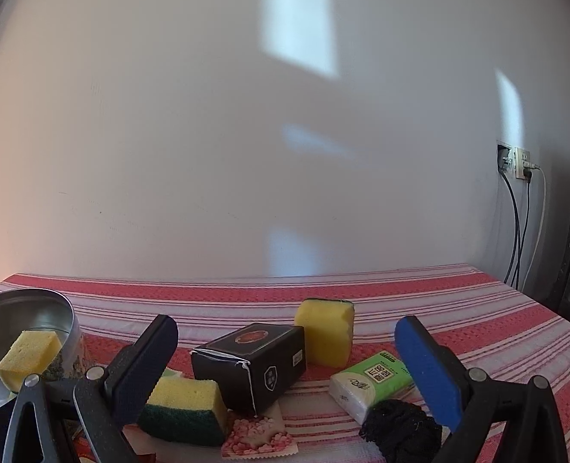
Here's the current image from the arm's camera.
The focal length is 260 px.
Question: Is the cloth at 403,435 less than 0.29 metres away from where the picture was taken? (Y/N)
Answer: Y

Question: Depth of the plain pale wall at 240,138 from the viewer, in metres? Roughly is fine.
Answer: 0.42

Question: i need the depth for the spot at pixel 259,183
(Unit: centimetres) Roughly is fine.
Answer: 45

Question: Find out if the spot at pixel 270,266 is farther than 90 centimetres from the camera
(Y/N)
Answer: N

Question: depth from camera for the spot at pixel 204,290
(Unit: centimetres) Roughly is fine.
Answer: 43

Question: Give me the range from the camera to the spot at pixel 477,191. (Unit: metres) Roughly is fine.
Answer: 0.48

